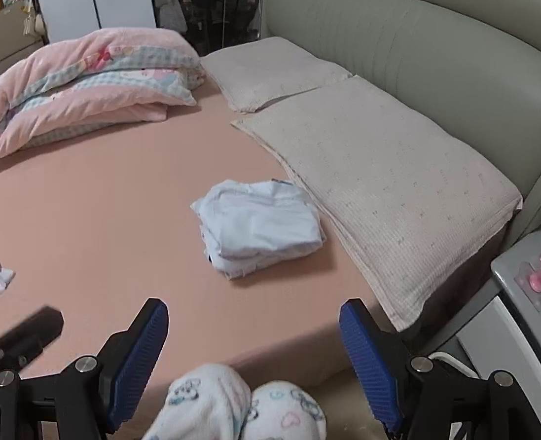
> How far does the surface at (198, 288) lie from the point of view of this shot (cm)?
49.5
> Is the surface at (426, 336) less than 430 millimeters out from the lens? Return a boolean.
false
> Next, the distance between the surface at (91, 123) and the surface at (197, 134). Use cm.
41.2
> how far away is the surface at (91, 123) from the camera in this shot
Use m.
0.877
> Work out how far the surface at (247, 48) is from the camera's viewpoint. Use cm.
125.0
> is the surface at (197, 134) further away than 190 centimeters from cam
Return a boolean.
false
